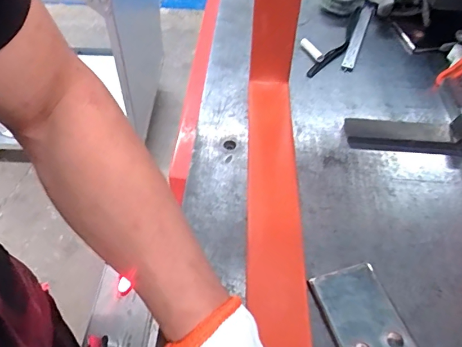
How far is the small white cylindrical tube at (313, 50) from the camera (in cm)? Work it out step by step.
Edges: (301, 39), (321, 60)
True span ≈ 4.0 cm
Span in pixels = √((321 − 301)² + (60 − 39)²) = 29 px
Focal length ≈ 420 px
Depth = focal length × true span ÷ span in pixels = 420 × 4.0 ÷ 29 = 57.9 cm
